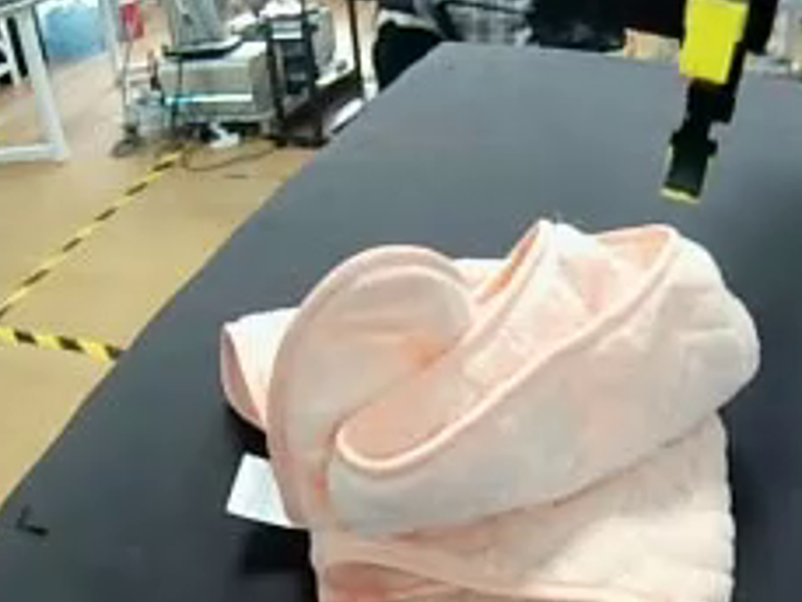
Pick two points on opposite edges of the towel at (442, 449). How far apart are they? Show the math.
Actual size ≈ 17.1 cm
Opposite edges: (269, 439), (727, 466)
Apparent size = √((727 - 269)² + (466 - 439)²) = 459 px
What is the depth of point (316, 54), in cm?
245.7
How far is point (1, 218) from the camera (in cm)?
218.9
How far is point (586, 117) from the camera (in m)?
0.64
